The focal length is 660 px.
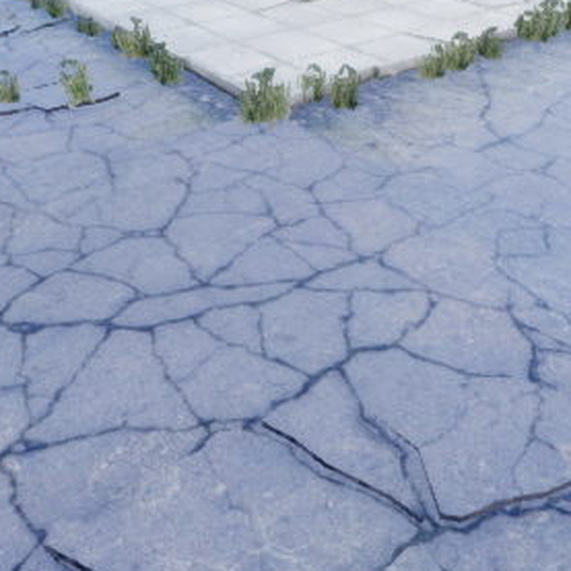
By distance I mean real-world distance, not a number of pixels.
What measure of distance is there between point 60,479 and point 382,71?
5.47 metres

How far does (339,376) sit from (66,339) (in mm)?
1542

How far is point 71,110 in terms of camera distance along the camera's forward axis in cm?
635

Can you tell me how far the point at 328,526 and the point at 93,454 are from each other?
113 cm

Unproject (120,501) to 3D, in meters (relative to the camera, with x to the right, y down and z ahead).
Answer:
(-0.70, 0.91, 3.02)

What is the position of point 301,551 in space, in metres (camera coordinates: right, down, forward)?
(0.07, 1.05, 2.81)

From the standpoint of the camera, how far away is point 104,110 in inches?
250

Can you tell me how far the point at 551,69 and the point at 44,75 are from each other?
5.75m

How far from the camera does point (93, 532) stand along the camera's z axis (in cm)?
280

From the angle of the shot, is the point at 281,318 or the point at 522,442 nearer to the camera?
the point at 522,442

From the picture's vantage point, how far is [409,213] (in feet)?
15.9

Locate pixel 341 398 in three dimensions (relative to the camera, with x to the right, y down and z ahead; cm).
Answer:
(29, 55, 341)

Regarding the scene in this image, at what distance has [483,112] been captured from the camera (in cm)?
636

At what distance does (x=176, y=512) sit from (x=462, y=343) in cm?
180

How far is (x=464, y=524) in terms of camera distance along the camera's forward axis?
2913 mm

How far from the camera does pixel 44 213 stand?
191 inches

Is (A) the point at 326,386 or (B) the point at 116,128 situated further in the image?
(B) the point at 116,128

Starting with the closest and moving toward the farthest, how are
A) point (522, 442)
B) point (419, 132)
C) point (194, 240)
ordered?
point (522, 442) → point (194, 240) → point (419, 132)

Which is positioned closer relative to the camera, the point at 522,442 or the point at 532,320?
the point at 522,442

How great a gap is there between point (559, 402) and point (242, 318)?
5.82ft

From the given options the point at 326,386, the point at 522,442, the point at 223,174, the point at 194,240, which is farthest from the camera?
the point at 223,174

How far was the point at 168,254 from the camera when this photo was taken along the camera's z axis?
14.6 ft

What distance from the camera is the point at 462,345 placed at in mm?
3757
